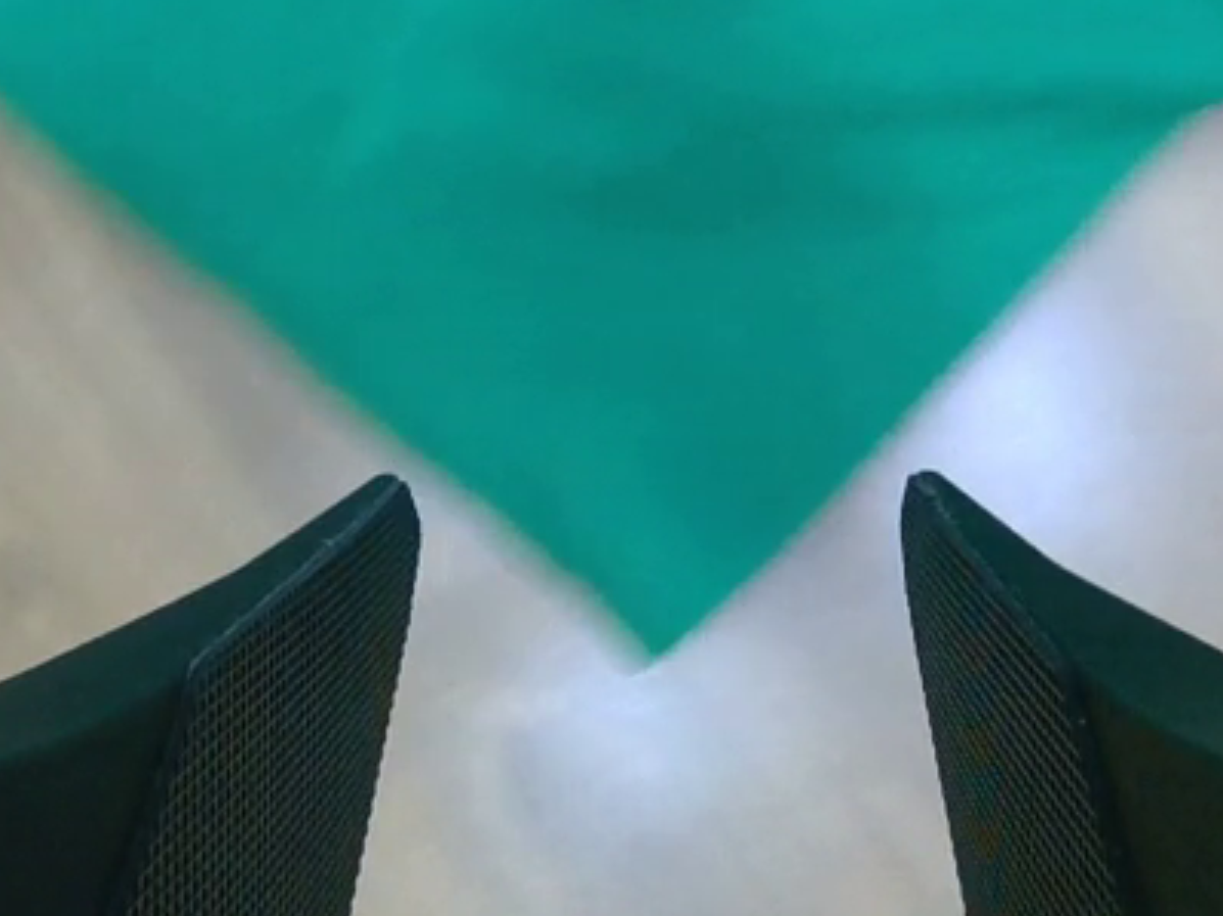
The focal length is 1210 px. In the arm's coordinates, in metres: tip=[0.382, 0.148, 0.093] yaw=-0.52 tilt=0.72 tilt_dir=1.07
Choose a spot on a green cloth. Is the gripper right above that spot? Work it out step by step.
Green cloth: at (626, 13)
Spot straight below the gripper: (677, 386)
Error right in the image ≈ -0.008 m
Error up in the image ≈ 0.068 m
Image right, in the arm's axes = (cos(yaw), sin(yaw)) = (cos(-0.52), sin(-0.52)) = (0.868, -0.497)
Image up, in the arm's axes = (-sin(yaw), cos(yaw)) = (0.497, 0.868)
Move = error right × image right + error up × image up = -0.008 × (0.868, -0.497) + 0.068 × (0.497, 0.868) = (0.027, 0.063) m
Goal = tip + move = (0.382, 0.148) + (0.027, 0.063) = (0.409, 0.211) m
Length of the move = √(0.027² + 0.063²) = 0.069 m
Lined up (within 0.02 m)? 0.069 ≥ 0.02, so no
